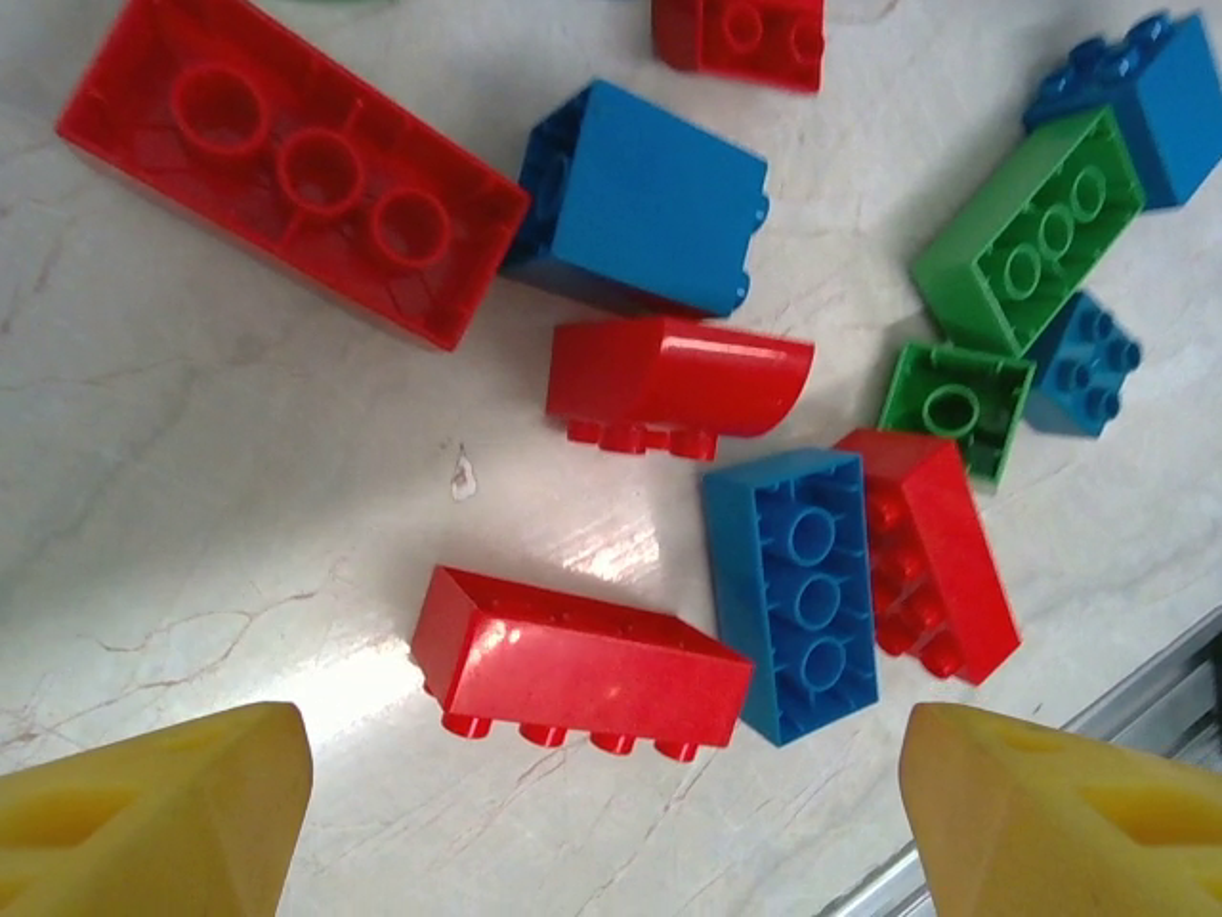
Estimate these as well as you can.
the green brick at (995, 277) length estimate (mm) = 67
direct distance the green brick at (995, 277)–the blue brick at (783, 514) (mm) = 86
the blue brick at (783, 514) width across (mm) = 37
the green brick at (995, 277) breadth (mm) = 36
